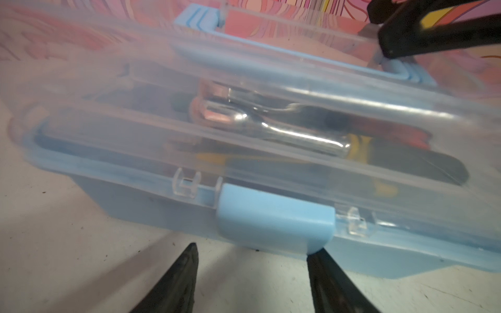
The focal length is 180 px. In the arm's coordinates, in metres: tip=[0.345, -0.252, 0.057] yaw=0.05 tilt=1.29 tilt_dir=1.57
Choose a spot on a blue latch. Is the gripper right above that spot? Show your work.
Blue latch: pixel (273, 222)
Going straight down, the gripper lands at: (250, 255)
Gap right in the picture ≈ 0.002 m
Gap up in the picture ≈ -0.003 m
Picture right, in the arm's axes = (cos(yaw), sin(yaw)) = (cos(0.05), sin(0.05)) = (0.999, 0.050)
Picture up, in the arm's axes = (-sin(yaw), cos(yaw)) = (-0.050, 0.999)
Move = gap right * picture right + gap up * picture up = 0.002 * (0.999, 0.050) + (-0.003) * (-0.050, 0.999) = (0.002, -0.003) m
New position = tip + move = (0.345, -0.252) + (0.002, -0.003) = (0.347, -0.255) m
Length of the move = sqrt(0.002^2 + (-0.003)^2) = 0.004 m
Lined up (within 0.02 m)? 0.004 < 0.02, so yes
